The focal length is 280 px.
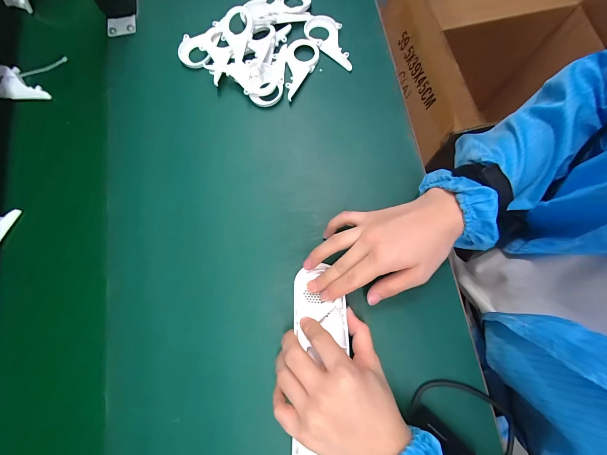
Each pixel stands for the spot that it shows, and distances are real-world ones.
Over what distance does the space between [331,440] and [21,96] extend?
568 millimetres

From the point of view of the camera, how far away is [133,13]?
1.352 ft

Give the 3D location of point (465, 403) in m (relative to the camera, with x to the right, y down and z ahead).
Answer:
(0.174, 0.188, 0.303)

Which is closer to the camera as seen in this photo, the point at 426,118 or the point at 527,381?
the point at 527,381

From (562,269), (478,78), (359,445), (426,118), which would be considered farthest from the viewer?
(478,78)

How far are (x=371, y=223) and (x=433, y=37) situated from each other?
1.409 feet

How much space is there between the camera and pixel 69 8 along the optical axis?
0.422 metres

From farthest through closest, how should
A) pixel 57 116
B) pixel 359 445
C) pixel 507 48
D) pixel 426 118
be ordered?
pixel 507 48, pixel 426 118, pixel 57 116, pixel 359 445

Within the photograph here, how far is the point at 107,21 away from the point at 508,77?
1228mm

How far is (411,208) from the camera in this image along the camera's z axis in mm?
283

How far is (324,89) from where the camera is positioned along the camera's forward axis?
0.388 m

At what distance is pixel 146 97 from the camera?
15.29 inches

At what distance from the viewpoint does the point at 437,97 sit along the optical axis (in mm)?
554

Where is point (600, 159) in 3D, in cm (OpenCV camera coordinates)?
(23.6, -5.4, 22.5)

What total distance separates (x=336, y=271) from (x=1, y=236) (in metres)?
0.410

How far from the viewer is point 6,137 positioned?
391mm

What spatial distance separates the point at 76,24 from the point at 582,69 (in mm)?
630

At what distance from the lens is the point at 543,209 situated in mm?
256

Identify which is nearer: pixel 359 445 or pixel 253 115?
pixel 359 445

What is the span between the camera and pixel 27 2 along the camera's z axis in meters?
0.425

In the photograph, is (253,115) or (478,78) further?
(478,78)

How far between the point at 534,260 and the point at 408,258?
0.118 meters

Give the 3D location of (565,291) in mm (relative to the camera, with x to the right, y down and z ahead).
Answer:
(219, 54, 236)
